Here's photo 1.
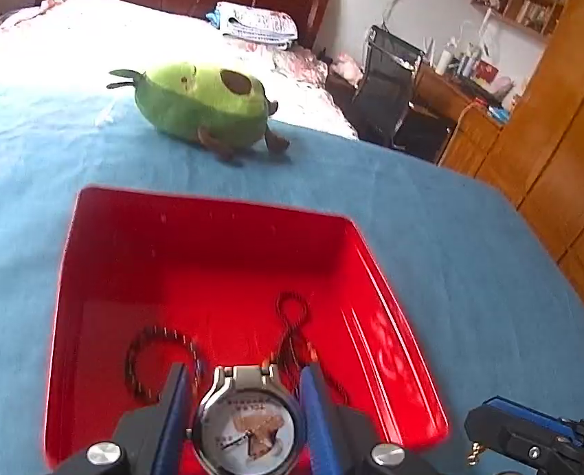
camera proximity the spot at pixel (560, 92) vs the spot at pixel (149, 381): The spot at pixel (149, 381).
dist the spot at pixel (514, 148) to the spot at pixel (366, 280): 196 cm.
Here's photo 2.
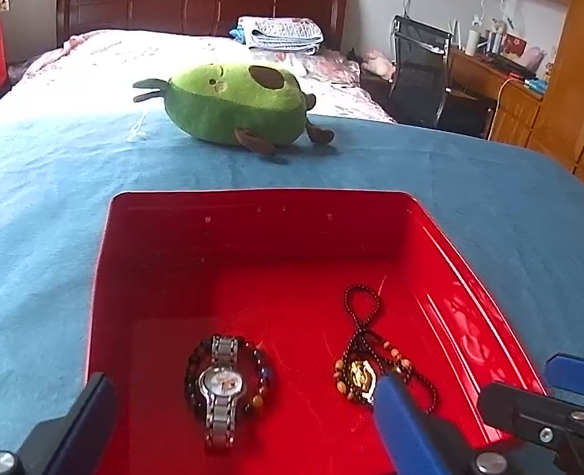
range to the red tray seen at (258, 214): 34 cm.
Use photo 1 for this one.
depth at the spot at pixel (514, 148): 193 cm.
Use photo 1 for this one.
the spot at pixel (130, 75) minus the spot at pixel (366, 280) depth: 11 cm.
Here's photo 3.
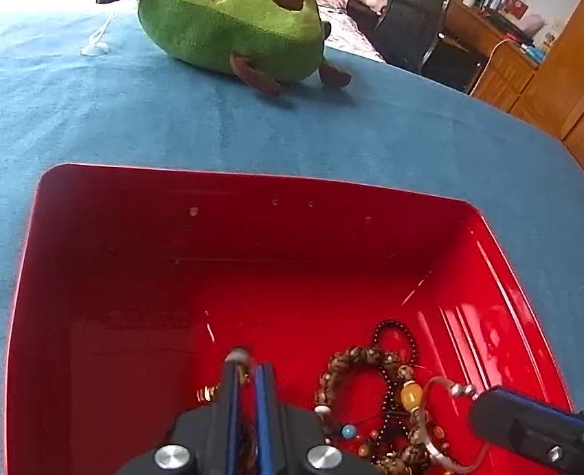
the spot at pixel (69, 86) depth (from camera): 30 cm.
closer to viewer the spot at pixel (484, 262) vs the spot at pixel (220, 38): The spot at pixel (484, 262).
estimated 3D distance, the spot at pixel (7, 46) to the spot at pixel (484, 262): 46 cm.
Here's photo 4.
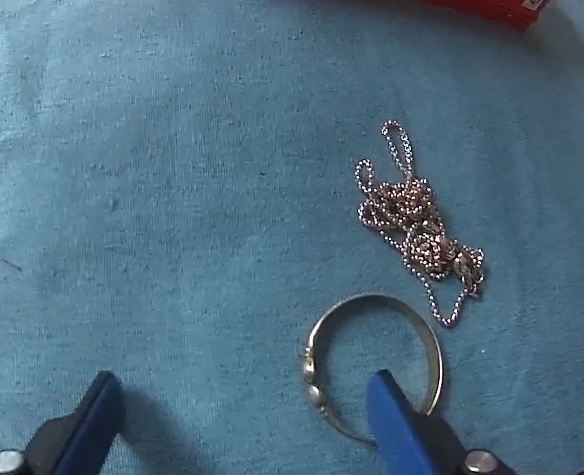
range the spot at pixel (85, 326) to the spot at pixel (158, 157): 6 cm.
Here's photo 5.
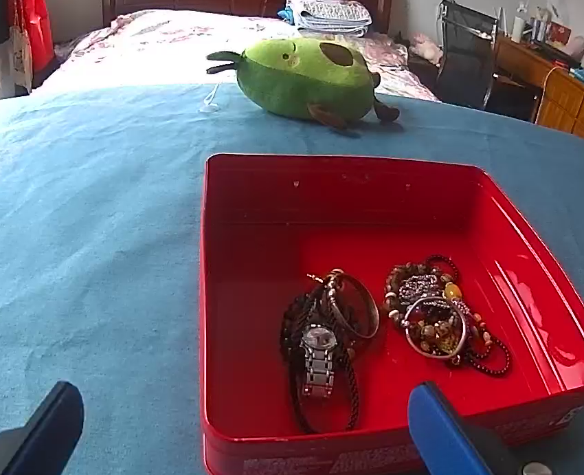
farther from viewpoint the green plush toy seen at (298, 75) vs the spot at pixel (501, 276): The green plush toy seen at (298, 75).
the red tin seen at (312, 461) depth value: 17 cm.
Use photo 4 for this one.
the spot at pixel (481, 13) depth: 23 cm.
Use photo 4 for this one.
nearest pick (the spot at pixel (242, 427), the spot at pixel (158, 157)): The spot at pixel (242, 427).
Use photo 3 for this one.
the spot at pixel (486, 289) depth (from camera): 25 cm.
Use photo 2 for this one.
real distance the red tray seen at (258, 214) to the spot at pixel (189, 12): 244 cm.
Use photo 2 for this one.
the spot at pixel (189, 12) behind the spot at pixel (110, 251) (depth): 201 cm.
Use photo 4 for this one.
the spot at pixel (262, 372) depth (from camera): 12 cm.
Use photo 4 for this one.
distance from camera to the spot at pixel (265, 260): 14 cm.
